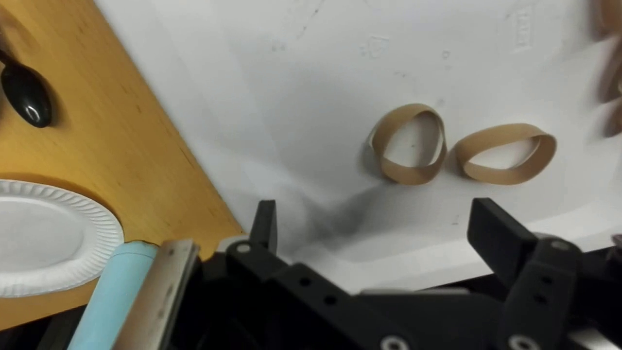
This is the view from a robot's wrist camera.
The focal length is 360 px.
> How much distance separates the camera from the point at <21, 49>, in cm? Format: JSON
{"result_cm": 29.5}
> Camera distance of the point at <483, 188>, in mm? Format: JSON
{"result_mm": 217}
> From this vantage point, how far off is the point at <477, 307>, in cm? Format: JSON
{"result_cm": 8.9}
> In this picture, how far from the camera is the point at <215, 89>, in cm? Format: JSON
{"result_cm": 16.8}
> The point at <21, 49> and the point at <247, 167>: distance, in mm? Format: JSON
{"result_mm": 248}
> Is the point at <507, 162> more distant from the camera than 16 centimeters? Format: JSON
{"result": true}
